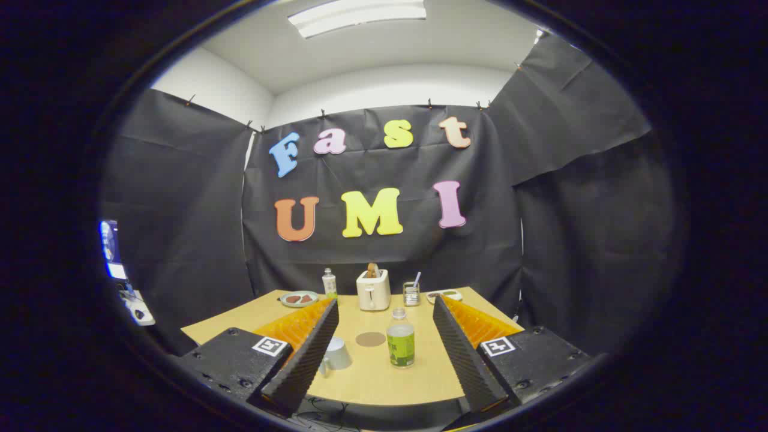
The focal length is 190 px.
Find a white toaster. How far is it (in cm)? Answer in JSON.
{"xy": [373, 289], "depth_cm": 73.2}
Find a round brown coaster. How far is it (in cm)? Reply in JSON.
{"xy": [370, 339], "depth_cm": 49.3}
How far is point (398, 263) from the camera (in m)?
1.039
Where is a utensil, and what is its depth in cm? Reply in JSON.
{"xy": [417, 278], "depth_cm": 86.1}
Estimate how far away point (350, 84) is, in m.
1.331
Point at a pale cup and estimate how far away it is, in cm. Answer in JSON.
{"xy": [337, 353], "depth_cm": 32.9}
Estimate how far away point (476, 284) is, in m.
1.001
